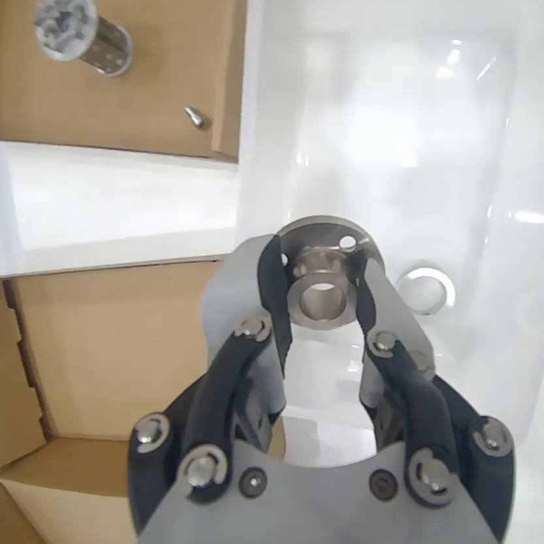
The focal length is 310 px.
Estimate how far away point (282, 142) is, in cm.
26.9
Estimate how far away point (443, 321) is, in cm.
27.9
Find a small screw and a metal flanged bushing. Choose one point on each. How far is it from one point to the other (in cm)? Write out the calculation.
Small screw: pixel (254, 480), depth ≈ 6.3 cm
Metal flanged bushing: pixel (318, 246), depth ≈ 13.9 cm
Gap in the image plane ≈ 5.6 cm
Depth gap = 13.9 - 6.3 = 7.6 cm
Total distance = sqrt(gap in the image plane^2 + depth gap^2) = sqrt(5.6^2 + 7.6^2) = 9.4 cm
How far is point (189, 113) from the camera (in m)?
0.260
